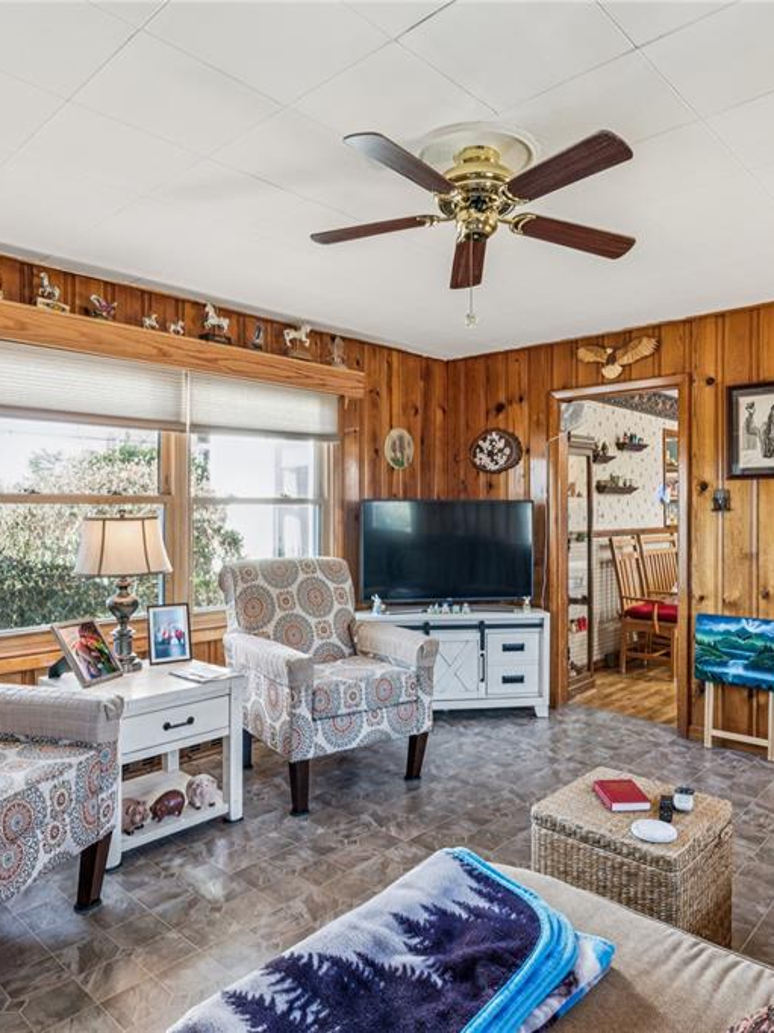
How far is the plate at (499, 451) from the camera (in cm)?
481.8
